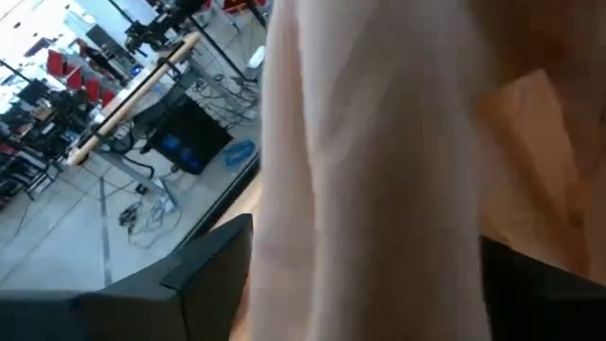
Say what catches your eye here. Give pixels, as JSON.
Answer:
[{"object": "cloth", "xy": [380, 170]}]

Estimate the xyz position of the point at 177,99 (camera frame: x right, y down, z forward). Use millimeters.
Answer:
(-1060, -610, 2532)

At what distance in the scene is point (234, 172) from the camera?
7.752ft

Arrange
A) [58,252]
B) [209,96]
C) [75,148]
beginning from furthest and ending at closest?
[58,252], [209,96], [75,148]

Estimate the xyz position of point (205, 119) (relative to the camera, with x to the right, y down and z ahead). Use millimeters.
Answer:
(-844, -456, 2599)

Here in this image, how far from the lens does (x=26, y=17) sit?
297.3cm

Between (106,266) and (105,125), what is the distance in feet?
4.127

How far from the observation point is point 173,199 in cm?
265.2

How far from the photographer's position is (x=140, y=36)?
2441mm

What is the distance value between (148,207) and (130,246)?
40.0 centimetres

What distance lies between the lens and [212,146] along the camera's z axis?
269.9 cm

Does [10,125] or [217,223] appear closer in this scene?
[217,223]

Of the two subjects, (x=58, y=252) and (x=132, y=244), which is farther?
(x=58, y=252)

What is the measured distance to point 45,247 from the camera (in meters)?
3.686

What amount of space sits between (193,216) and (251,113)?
1.101 metres

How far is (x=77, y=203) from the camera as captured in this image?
4.043 meters

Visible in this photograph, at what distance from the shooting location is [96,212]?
3516mm

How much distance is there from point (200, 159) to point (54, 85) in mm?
2056
